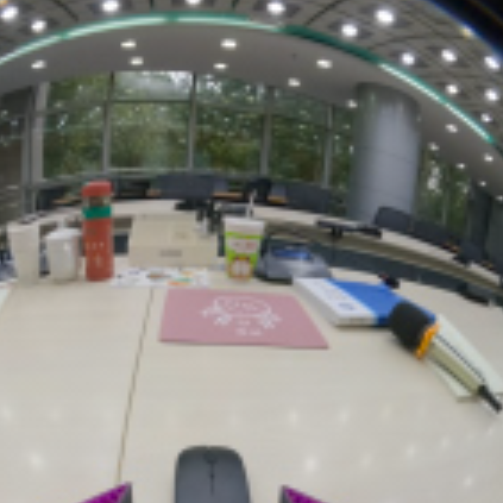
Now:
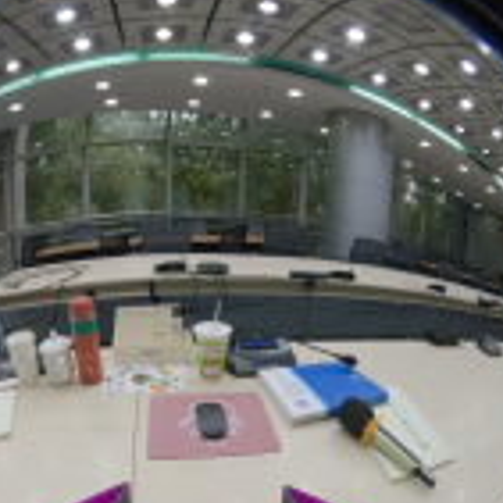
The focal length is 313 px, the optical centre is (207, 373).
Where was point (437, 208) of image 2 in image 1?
[459, 198]
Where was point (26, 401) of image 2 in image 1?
[21, 295]
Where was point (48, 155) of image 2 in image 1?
[68, 113]
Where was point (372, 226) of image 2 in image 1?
[397, 198]
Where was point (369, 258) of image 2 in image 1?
[394, 226]
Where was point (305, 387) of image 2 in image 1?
[347, 295]
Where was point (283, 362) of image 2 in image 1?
[319, 275]
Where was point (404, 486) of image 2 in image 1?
[469, 407]
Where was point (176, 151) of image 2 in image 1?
[200, 114]
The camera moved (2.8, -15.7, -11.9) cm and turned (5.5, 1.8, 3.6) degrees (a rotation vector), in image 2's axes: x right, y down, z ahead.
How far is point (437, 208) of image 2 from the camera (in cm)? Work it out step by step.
In image 1: (459, 198)
Lens distortion: too large to triangulate
Depth ≈ 479.8 cm
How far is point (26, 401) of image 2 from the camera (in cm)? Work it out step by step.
In image 1: (21, 295)
Lens distortion: too large to triangulate
Depth ≈ 69.5 cm
